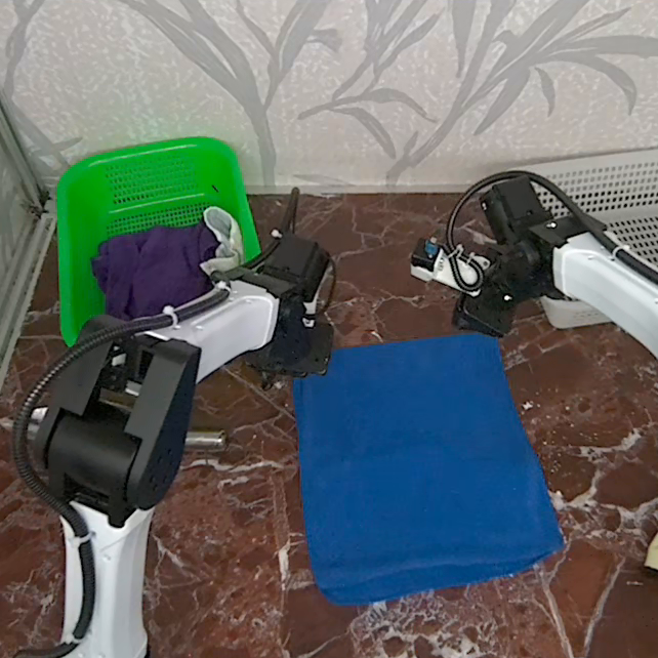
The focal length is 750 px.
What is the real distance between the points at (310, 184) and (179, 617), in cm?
70.1
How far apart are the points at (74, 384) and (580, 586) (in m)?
0.609
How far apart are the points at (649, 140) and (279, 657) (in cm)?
93.0
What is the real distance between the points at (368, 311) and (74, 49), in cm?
56.1
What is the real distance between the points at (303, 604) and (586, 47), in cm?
83.0
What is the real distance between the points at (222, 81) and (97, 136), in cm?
23.8
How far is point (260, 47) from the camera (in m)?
1.084
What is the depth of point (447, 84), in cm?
113.1
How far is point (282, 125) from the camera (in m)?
1.189
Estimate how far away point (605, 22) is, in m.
1.060
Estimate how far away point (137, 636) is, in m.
0.659
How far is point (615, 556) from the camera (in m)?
0.867
